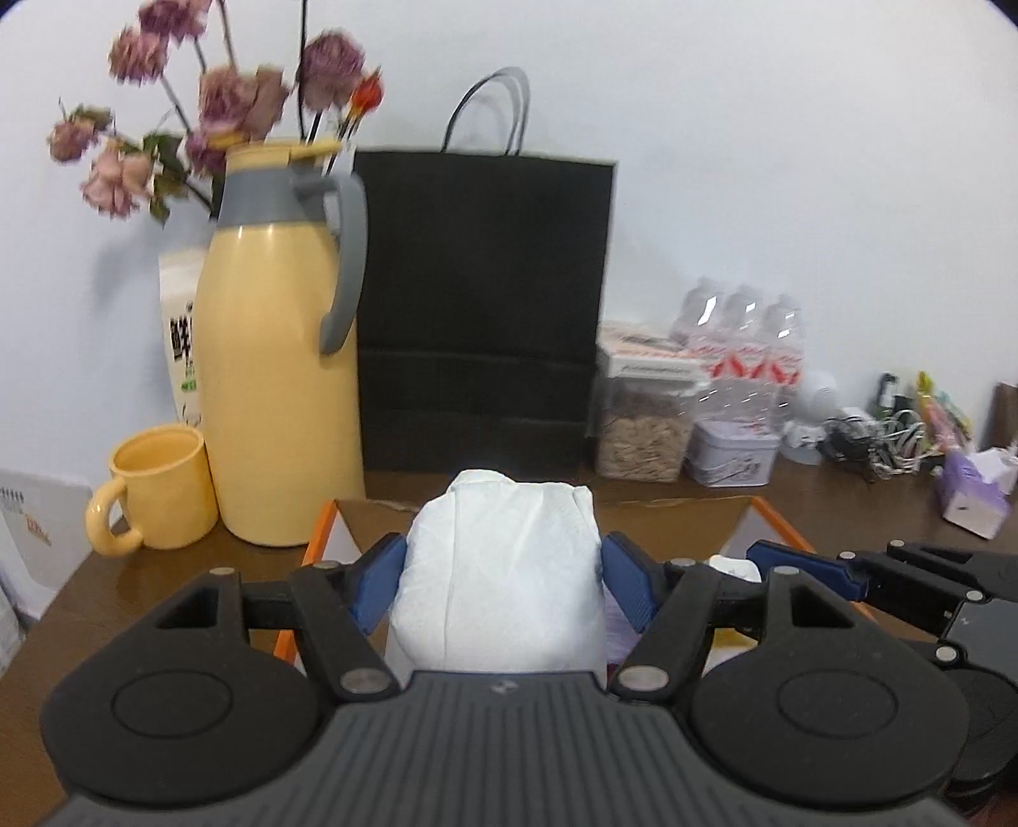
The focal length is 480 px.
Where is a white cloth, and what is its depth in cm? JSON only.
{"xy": [500, 584], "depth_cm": 12.8}
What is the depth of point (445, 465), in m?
0.502
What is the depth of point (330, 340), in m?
0.308
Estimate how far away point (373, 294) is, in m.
0.439
